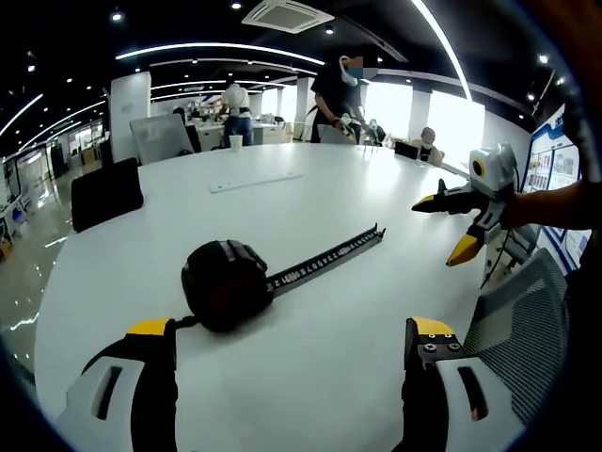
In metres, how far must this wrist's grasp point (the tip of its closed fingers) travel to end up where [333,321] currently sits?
0.112

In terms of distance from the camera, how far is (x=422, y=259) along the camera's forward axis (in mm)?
312

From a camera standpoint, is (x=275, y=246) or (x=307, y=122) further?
(x=307, y=122)

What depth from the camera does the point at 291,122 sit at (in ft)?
18.139

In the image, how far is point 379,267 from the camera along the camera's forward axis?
0.290 metres

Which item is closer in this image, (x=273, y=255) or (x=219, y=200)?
(x=273, y=255)

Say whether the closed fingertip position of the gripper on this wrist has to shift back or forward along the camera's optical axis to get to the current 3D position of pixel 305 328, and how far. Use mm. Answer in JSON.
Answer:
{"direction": "forward", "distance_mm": 84}

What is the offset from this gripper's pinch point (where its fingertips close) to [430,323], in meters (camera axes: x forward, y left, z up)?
(-0.021, -0.082, -0.002)

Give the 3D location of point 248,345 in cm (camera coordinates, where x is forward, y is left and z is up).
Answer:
(17.5, 4.9, -12.0)

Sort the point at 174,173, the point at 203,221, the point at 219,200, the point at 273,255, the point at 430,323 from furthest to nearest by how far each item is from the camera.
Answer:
the point at 174,173 → the point at 219,200 → the point at 203,221 → the point at 273,255 → the point at 430,323

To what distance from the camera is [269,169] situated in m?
0.676

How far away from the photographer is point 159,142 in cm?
87.2

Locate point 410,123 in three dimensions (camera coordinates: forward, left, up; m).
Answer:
(4.237, -3.140, 2.878)

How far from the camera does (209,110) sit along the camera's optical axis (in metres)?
4.402

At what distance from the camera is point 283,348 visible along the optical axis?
0.577 ft

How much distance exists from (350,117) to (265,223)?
1.406 meters

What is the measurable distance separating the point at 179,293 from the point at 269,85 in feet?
23.899

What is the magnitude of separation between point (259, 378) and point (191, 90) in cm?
707.2

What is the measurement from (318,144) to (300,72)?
5.318 meters

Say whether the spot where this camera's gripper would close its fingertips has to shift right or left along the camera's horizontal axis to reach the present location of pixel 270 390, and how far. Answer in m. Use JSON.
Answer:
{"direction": "left", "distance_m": 0.028}

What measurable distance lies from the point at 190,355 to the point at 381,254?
317 millimetres

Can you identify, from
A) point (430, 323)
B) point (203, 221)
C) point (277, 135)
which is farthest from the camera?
point (277, 135)

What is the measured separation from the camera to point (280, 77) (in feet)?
17.340

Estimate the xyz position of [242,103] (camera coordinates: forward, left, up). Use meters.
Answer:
(2.204, 0.728, 1.679)

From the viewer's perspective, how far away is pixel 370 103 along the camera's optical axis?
483.2 centimetres

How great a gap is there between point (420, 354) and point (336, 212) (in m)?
0.385

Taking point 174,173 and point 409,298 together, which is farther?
point 174,173
